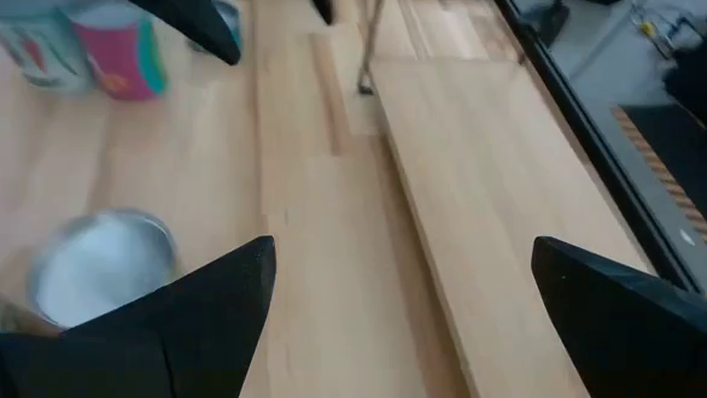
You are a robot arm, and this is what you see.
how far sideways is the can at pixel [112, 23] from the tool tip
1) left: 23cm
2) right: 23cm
1
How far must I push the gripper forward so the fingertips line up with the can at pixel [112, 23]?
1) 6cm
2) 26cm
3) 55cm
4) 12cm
2
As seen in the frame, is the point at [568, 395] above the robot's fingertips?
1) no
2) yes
1
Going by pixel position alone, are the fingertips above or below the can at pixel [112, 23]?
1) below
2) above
1
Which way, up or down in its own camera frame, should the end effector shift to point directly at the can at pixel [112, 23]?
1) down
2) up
2
